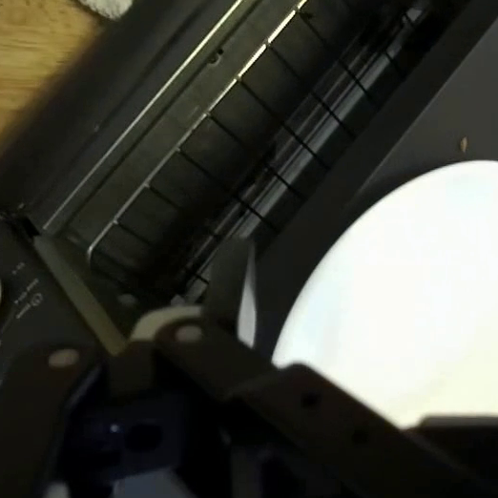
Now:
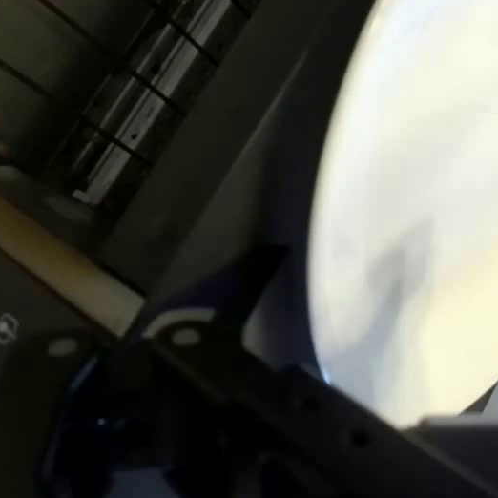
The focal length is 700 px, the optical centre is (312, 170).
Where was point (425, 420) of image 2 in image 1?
on the gripper
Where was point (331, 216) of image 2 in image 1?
hidden
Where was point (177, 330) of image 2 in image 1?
on the gripper
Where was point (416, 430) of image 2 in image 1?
on the gripper
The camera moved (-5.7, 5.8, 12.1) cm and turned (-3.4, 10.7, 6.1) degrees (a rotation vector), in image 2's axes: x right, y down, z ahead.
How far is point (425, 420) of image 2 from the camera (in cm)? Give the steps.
In image 1: it moves with the camera, so can't triangulate
Depth by eye: about 10.1 cm
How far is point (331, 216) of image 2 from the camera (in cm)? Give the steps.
In image 1: hidden, so can't triangulate
Depth by eye: about 13.9 cm
